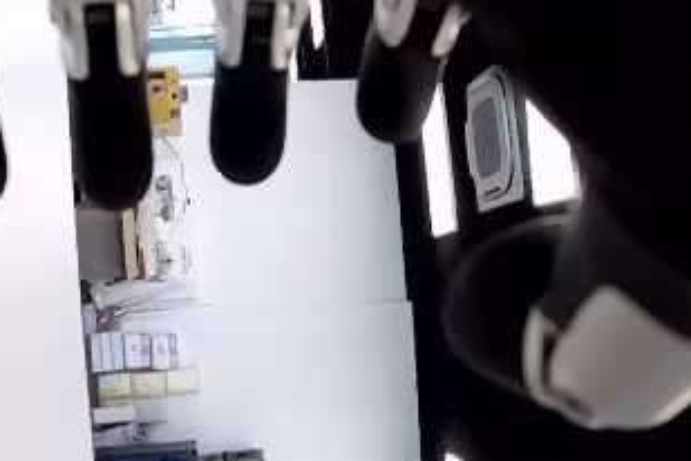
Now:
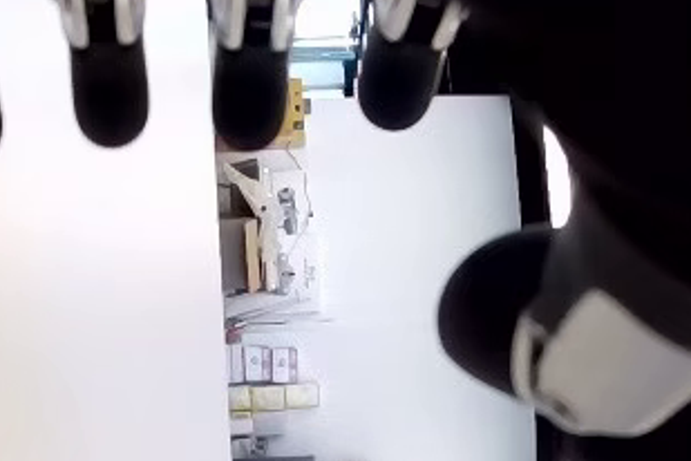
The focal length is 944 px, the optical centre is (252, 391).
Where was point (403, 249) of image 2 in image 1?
[281, 232]
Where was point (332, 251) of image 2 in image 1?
[209, 238]
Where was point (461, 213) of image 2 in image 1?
[339, 195]
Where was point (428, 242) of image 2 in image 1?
[305, 225]
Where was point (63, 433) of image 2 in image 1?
out of view
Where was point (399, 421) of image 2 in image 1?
[280, 403]
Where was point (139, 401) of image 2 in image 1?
out of view
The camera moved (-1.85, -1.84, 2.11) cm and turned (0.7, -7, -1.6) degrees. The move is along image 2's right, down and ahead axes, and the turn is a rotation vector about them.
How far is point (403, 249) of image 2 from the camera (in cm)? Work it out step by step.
In image 1: (281, 232)
Lens distortion: small
Corrected for the turn = (281, 232) rotated by (-0.7, 7, 1.6) degrees = (402, 245)
Parallax in y = 245 - 249 = -4 px, too small to triangulate
Depth by eye ≈ 409.7 cm
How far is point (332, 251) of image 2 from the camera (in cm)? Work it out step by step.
In image 1: (209, 238)
Lens distortion: small
Corrected for the turn = (209, 238) rotated by (-0.7, 7, 1.6) degrees = (329, 250)
Parallax in x = 329 - 332 = -3 px, too small to triangulate
Depth by eye ≈ 409.3 cm
